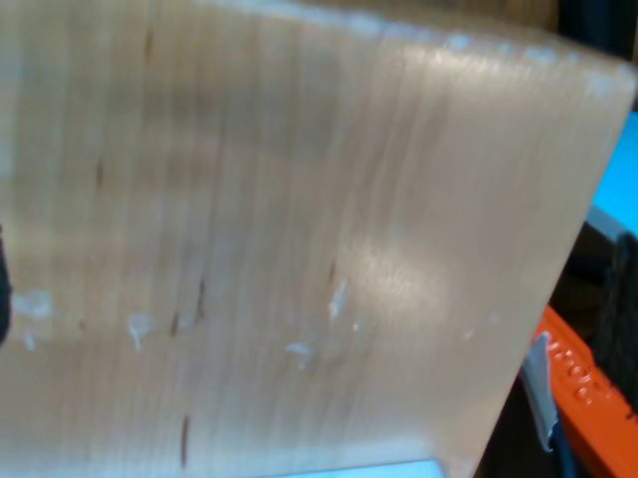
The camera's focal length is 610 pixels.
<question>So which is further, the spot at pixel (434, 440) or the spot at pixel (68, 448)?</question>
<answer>I'd go with the spot at pixel (434, 440).</answer>
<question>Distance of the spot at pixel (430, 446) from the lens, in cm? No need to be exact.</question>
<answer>16cm, roughly.</answer>
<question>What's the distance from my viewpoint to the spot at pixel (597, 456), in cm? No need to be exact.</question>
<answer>Close to 19cm.</answer>
